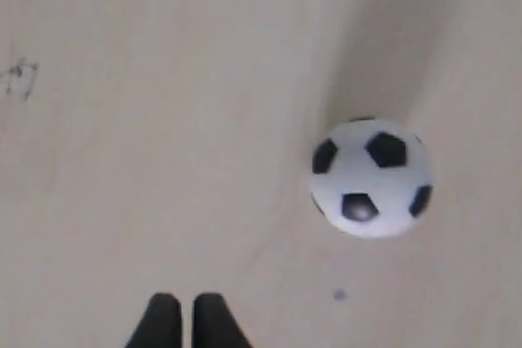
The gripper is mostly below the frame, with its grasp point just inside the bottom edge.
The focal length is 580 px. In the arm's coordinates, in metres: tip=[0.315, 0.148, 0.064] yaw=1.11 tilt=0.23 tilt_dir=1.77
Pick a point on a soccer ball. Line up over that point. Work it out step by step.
Soccer ball: at (372, 176)
Spot straight below the gripper: (152, 232)
Offset right in the image ~ 0.056 m
Offset up in the image ~ 0.024 m
Image right, in the arm's axes = (cos(yaw), sin(yaw)) = (cos(1.11), sin(1.11)) = (0.445, 0.896)
Image up, in the arm's axes = (-sin(yaw), cos(yaw)) = (-0.896, 0.445)
Move = offset right * image right + offset up * image up = 0.056 * (0.445, 0.896) + 0.024 * (-0.896, 0.445) = (0.003, 0.061) m
New position = tip + move = (0.315, 0.148) + (0.003, 0.061) = (0.318, 0.209) m
Distance to move = sqrt(0.003**2 + 0.061**2) = 0.061 m
Lined up before the move (within 0.02 m)? 0.061 >= 0.02, so no
